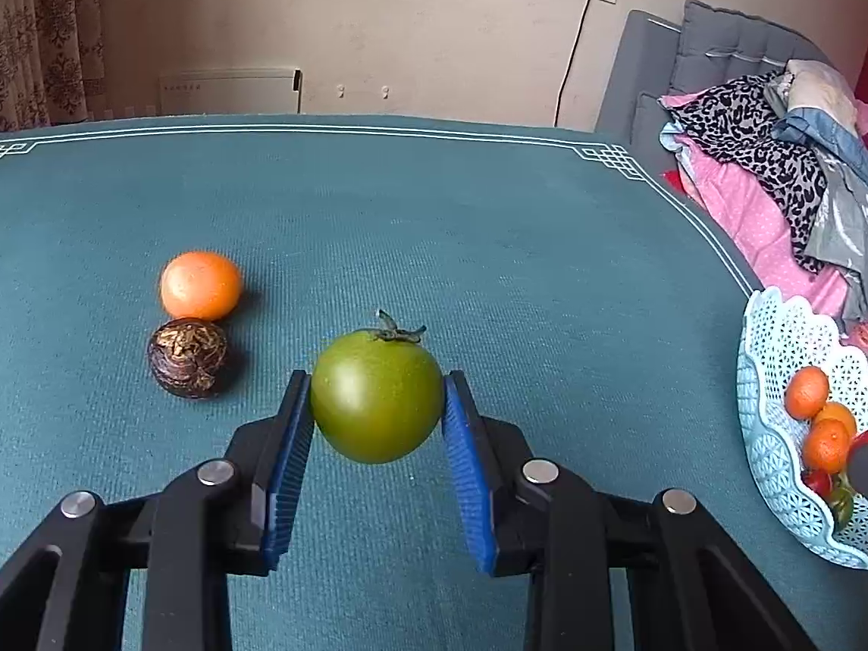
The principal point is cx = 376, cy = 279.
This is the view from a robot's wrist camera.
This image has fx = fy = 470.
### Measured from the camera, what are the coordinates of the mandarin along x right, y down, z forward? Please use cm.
[-8.2, 0.7, 21.3]

